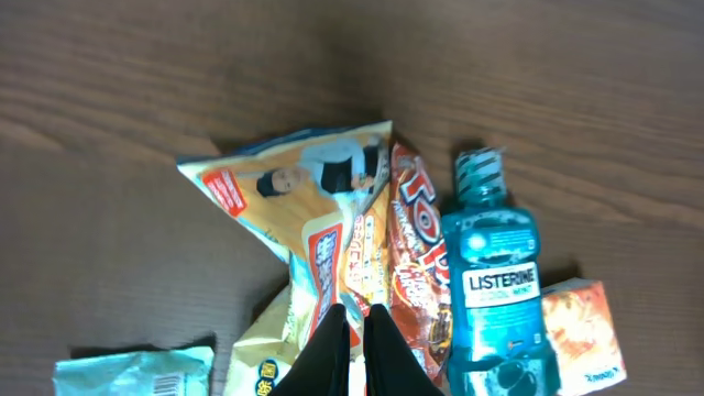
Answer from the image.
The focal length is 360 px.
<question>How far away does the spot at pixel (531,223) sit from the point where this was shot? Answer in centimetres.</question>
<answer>24.7</answer>
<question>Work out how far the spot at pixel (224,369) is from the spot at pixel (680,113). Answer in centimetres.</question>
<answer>44.5</answer>
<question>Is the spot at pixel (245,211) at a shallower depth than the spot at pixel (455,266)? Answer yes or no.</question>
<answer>Yes.</answer>
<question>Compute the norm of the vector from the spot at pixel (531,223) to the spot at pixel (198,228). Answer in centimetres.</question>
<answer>22.9</answer>
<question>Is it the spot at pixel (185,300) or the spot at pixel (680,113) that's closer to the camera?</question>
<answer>spot at pixel (185,300)</answer>
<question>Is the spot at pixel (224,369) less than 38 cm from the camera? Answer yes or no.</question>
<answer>Yes.</answer>
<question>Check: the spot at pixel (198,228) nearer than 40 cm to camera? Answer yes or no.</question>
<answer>Yes.</answer>
